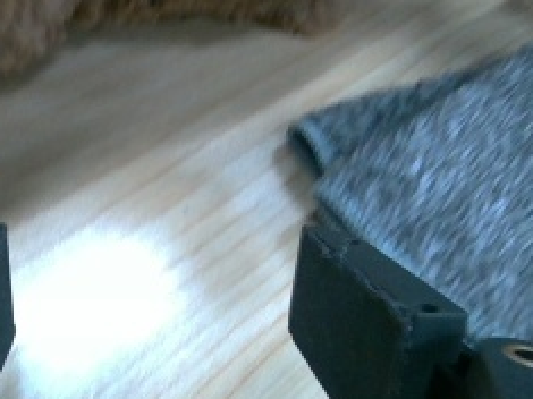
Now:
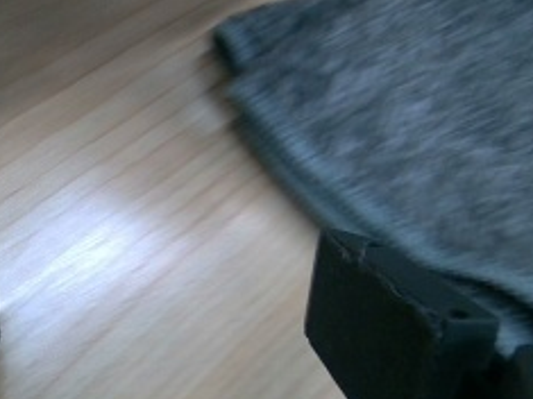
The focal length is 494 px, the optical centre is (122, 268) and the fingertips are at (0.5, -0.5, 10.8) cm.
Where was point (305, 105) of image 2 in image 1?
[389, 207]
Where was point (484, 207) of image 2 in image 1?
out of view
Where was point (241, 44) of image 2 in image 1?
[321, 142]
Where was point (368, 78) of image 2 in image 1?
[451, 179]
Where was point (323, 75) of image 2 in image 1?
[407, 177]
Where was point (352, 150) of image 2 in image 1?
[436, 253]
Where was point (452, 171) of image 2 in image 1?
out of view
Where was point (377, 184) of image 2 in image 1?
[464, 288]
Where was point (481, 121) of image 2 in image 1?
out of view
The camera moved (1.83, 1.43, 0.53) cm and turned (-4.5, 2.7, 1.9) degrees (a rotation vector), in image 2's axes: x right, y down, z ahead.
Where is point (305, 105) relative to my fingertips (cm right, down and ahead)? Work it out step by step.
In image 1: (389, 207)
Lens distortion: small
With the camera's turn undone = (389, 207) rotated by (4.5, -2.7, -1.9) degrees = (360, 161)
Disparity in y = 161 - 105 = 56 px
Pixels from centre = 161 - 268 = -107 px
Depth = (focal length · move down - pixels from centre · move ahead) / disparity = (494 · 1.43 - (-107) · 0.53) / 56 = (706.42 - (-56.71)) / 56 = 763.13 / 56 = 13.6 cm
Right of the camera = (x - centre x) · depth / focal length = (305 - 122) · 13.6 / 494 = 5.0 cm
Down from the camera = (y - centre y) · depth / focal length = (105 - 268) · 13.6 / 494 = -4.5 cm
Offset = (right, down, depth) - fingertips = (5.0, -4.5, 13.6) - (0.5, -0.5, 10.8) = (4.5, -4.0, 2.8) cm
Between the fingers? no
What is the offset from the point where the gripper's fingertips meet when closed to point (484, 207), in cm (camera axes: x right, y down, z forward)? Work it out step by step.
In image 1: out of view, so can't triangulate
Depth by eye ≈ 13.5 cm
Right of the camera = (x - centre x) · depth / focal length = (484 - 122) · 13.5 / 494 = 9.9 cm
Down from the camera = (y - centre y) · depth / focal length = (207 - 268) · 13.5 / 494 = -1.7 cm
Offset = (right, down, depth) - fingertips = (9.9, -1.7, 13.5) - (0.5, -0.5, 10.8) = (9.4, -1.2, 2.7) cm
Between the fingers? no
